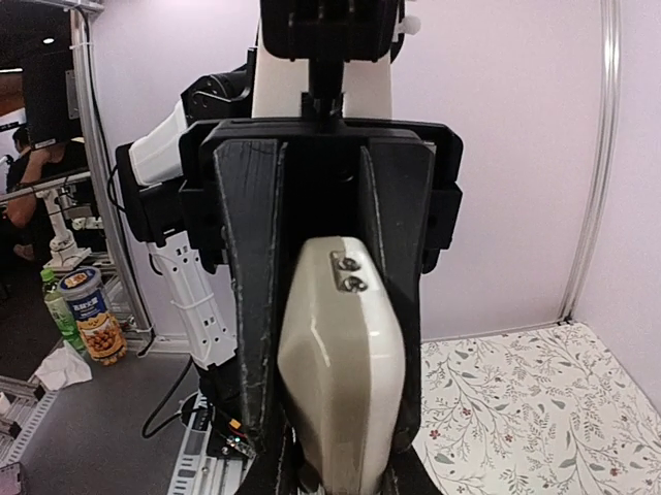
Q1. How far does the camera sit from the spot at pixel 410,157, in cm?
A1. 9.6 centimeters

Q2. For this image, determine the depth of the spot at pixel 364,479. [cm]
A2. 6.2 centimeters

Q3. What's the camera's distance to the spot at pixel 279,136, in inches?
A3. 3.9 inches

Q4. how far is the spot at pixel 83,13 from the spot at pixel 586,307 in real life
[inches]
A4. 48.5 inches

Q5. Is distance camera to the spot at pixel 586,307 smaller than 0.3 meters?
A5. No

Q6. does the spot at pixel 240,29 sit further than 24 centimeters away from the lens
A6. Yes

